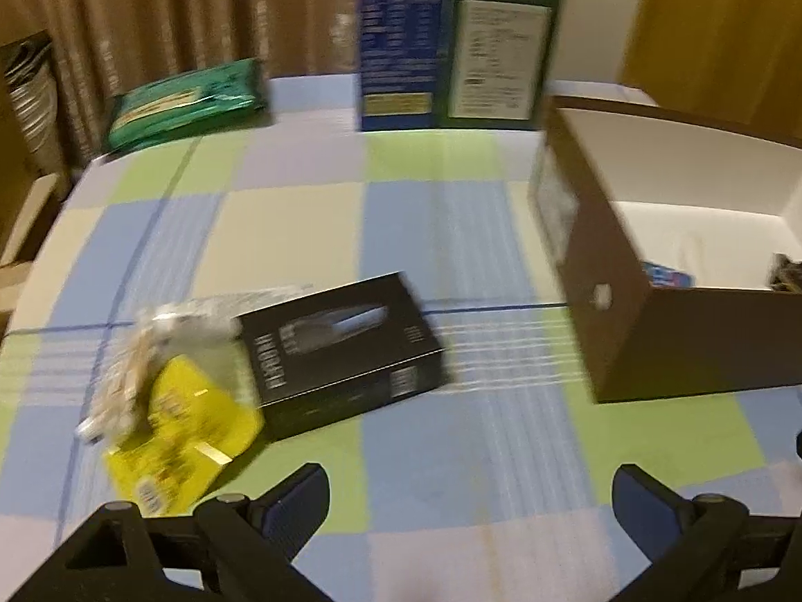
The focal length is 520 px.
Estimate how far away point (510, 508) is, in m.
0.312
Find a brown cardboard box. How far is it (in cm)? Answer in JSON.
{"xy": [631, 186], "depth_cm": 50.8}
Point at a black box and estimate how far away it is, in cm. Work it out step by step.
Location: (343, 352)
Endpoints: (254, 379), (429, 326)
Apparent size = √((429 − 254)² + (379 − 326)²) = 183 px
Actual size ≈ 11.8 cm
Distance = focal length × actual size ÷ apparent size = 520 × 11.8 ÷ 183 = 33.5 cm
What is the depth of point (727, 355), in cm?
33.9
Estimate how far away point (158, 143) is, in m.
0.510
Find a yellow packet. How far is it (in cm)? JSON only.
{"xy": [165, 465], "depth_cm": 27.7}
